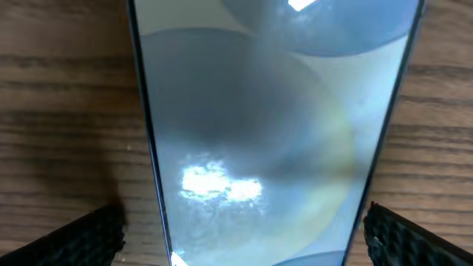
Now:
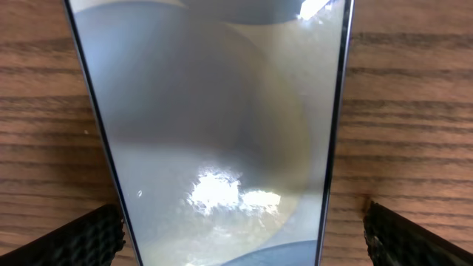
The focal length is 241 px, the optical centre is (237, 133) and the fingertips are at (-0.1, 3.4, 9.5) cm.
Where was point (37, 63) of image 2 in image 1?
[86, 80]
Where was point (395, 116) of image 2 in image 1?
[426, 139]
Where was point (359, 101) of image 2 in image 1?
[396, 125]
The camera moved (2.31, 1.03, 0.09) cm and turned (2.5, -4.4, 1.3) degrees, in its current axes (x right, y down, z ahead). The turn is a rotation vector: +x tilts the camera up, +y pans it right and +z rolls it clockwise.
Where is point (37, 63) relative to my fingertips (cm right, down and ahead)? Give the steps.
Same point in image 1: (86, 80)
Lens distortion: small
With the camera's turn undone = (86, 80) rotated by (-2.5, 4.4, -1.3) degrees = (111, 96)
Disparity in x = 111 - 37 = 74 px
Pixels from centre = 111 - 237 = -126 px
Depth = (focal length × move right - pixels from centre × move ahead) / disparity = (241 × 2.31 - (-126) × 0.09) / 74 = (556.71 - (-11.34)) / 74 = 568.05 / 74 = 7.7 cm
Right of the camera = (x - centre x) × depth / focal length = (37 - 237) × 7.7 / 241 = -6.4 cm
Down from the camera = (y - centre y) × depth / focal length = (63 - 133) × 7.7 / 241 = -2.2 cm
Offset = (right, down, depth) - fingertips = (-6.4, -2.2, 7.7) - (-0.1, 3.4, 9.5) = (-6.3, -5.6, -1.8) cm
Would the fingertips close on that exact spot? no
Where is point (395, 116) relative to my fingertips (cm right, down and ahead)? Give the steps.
Same point in image 1: (426, 139)
Lens distortion: small
With the camera's turn undone = (426, 139) rotated by (-2.5, 4.4, -1.3) degrees = (458, 145)
Disparity in x = 458 - 395 = 63 px
Pixels from centre = 458 - 237 = 221 px
Depth = (focal length × move right - pixels from centre × move ahead) / disparity = (241 × 2.31 - 221 × 0.09) / 63 = (556.71 - 19.89) / 63 = 536.82 / 63 = 8.5 cm
Right of the camera = (x - centre x) × depth / focal length = (395 - 237) × 8.5 / 241 = 5.6 cm
Down from the camera = (y - centre y) × depth / focal length = (116 - 133) × 8.5 / 241 = -0.6 cm
Offset = (right, down, depth) - fingertips = (5.6, -0.6, 8.5) - (-0.1, 3.4, 9.5) = (5.7, -4.0, -1.0) cm
Would the fingertips close on that exact spot? no
